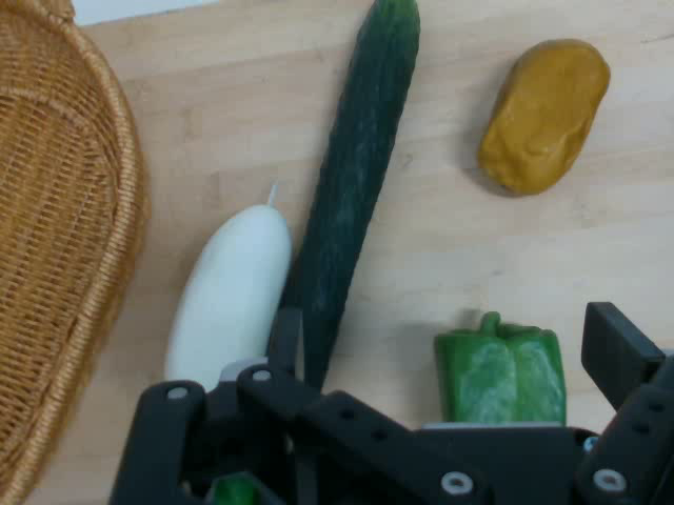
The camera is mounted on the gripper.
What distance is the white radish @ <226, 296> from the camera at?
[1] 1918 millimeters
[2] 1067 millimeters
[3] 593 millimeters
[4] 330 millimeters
[4] 330 millimeters
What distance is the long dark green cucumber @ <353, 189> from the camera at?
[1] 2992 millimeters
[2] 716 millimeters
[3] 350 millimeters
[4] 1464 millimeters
[3] 350 millimeters
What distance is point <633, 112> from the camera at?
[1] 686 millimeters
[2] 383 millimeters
[2] 383 millimeters
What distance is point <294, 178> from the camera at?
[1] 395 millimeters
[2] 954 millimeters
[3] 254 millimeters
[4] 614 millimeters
[1] 395 millimeters
